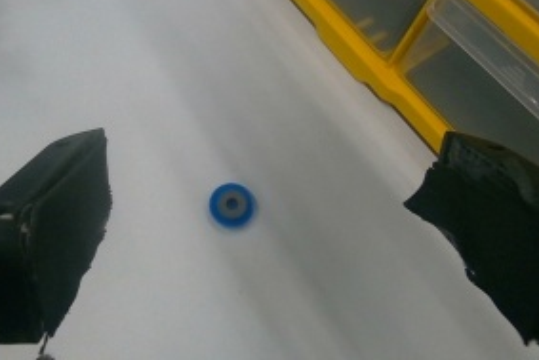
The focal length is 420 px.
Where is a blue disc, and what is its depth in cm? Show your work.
Pixel: (233, 202)
Opposite edges: (210, 205), (254, 205)
Span in pixels = 254 − 210 = 44 px
Real span ≈ 2.8 cm
Distance = focal length × real span ÷ span in pixels = 420 × 2.8 ÷ 44 = 26.7 cm
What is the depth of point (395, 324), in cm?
24.3
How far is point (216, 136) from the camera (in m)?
0.29
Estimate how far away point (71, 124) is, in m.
0.29
